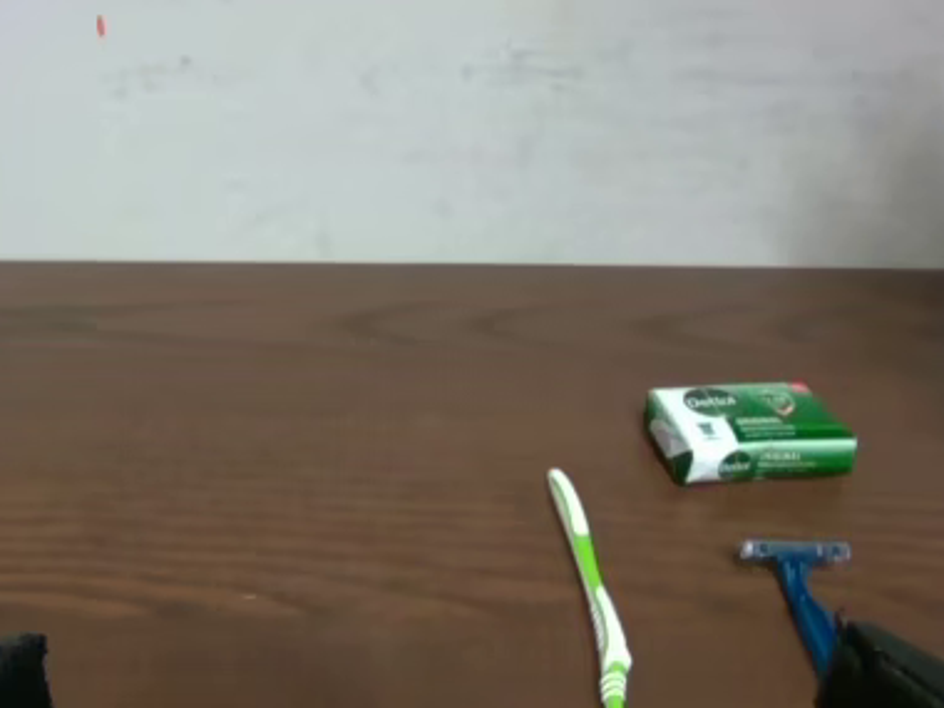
Roughly how far is the green-and-white Dettol soap packet at (753, 431) from the blue razor at (793, 555) in the actual scene?

0.068m

The green-and-white Dettol soap packet — real length?

0.092m

depth from camera for the green-and-white Dettol soap packet

0.385m

